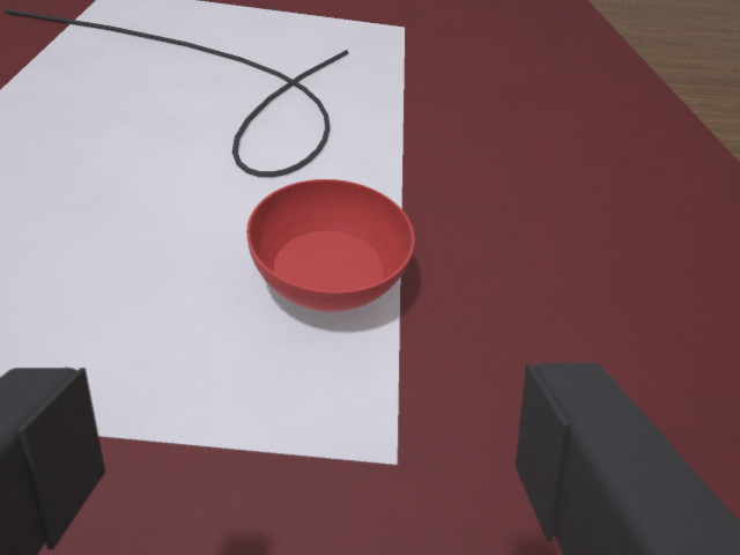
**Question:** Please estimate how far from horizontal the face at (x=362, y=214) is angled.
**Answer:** roughly 65 degrees

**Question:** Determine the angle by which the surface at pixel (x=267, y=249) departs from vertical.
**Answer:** roughly 34 degrees

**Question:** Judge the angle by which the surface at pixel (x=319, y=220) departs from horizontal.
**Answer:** roughly 55 degrees

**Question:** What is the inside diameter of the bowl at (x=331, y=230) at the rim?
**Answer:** roughly 3.1 inches

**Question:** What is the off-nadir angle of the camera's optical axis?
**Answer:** roughly 43 degrees

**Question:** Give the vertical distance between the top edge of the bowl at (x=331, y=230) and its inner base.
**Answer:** roughly 1.0 inches

